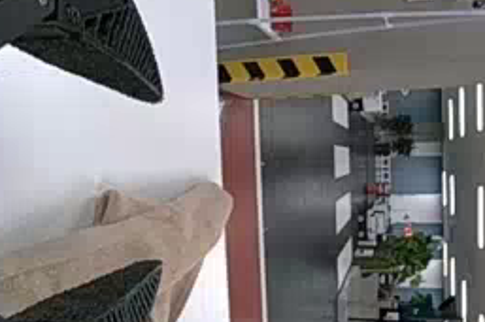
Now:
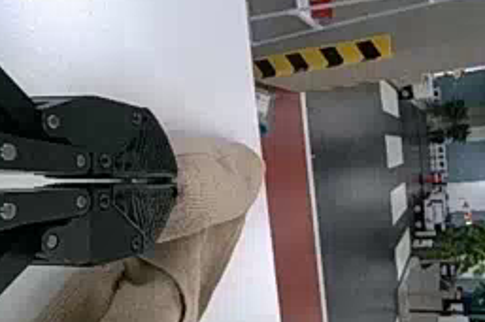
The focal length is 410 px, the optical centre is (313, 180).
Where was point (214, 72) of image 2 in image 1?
[181, 96]
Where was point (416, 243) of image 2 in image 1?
[357, 253]
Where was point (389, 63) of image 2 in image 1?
[344, 79]
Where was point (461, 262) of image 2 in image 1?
[399, 272]
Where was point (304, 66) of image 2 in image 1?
[260, 75]
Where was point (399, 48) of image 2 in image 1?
[354, 66]
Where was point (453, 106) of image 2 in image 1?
[400, 121]
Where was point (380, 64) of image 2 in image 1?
[334, 80]
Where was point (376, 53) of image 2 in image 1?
[332, 69]
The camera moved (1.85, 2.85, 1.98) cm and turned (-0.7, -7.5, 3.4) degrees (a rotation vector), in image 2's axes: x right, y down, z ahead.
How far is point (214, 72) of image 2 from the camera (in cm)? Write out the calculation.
In image 1: (181, 96)
Lens distortion: small
With the camera's turn undone = (181, 96) rotated by (0.7, 7.5, -3.4) degrees = (233, 100)
Parallax in y = 100 - 72 = 28 px
Pixels from centre = 100 - 180 = -80 px
Depth = (focal length * move down - pixels from centre * move ahead) / parallax = (410 * 2.85 - (-80) * 1.98) / 28 = (1168.5 - (-158.4)) / 28 = 1326.9 / 28 = 47.4 cm
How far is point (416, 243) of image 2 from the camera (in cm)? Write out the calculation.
In image 1: (357, 253)
Lens distortion: small
With the camera's turn undone = (357, 253) rotated by (0.7, 7.5, -3.4) degrees = (416, 245)
Parallax in y = 245 - 243 = 2 px, too small to triangulate
Estimated depth ~ 913.0 cm
